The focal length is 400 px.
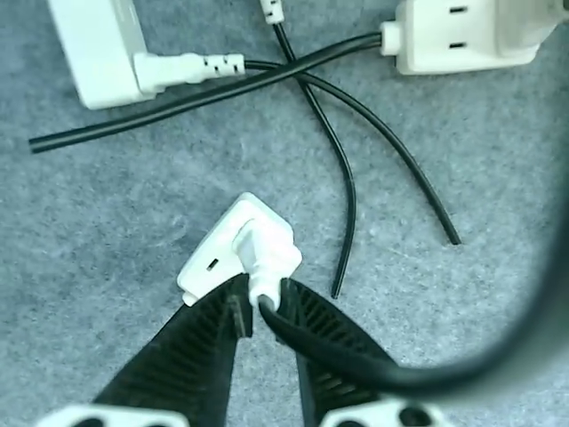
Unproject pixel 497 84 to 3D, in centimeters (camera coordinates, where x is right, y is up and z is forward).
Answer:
(8.5, 5.4, 16.7)

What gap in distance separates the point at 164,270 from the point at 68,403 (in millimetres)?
94

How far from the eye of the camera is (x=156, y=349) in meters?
0.093

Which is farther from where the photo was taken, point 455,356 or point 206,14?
point 455,356

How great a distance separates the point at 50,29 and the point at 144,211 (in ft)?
0.263

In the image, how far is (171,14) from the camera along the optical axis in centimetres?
15.8

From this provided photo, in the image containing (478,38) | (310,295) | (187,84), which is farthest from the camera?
(187,84)

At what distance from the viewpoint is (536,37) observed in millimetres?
131

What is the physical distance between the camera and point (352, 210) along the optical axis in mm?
179

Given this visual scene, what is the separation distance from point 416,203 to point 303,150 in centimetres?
5.6

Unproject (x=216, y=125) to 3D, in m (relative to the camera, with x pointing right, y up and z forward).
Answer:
(-0.033, 0.037, 0.170)

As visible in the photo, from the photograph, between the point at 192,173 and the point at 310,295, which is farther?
the point at 192,173

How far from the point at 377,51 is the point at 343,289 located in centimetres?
10.7

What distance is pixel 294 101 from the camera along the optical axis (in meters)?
0.168

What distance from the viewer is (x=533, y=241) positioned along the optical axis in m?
0.188

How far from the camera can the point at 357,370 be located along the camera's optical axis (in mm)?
85

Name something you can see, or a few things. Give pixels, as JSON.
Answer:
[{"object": "white plug", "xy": [238, 250]}]

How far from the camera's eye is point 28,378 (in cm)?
20.5
